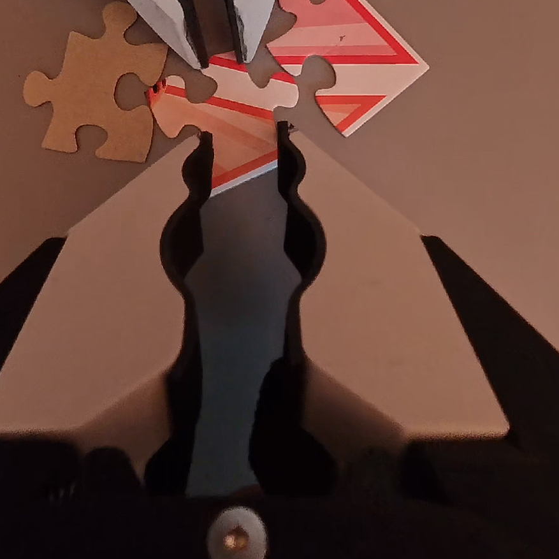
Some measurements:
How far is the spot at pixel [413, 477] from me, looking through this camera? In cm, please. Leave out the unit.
7.0
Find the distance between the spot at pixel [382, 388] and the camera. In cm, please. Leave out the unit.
7.3
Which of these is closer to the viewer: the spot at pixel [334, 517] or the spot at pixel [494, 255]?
spot at pixel [334, 517]
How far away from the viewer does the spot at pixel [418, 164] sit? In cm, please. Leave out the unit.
15.1
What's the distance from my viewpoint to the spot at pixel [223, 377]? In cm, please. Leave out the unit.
15.2
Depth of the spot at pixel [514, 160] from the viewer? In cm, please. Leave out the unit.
15.1
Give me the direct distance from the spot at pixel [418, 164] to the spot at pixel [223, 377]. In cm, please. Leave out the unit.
8.4
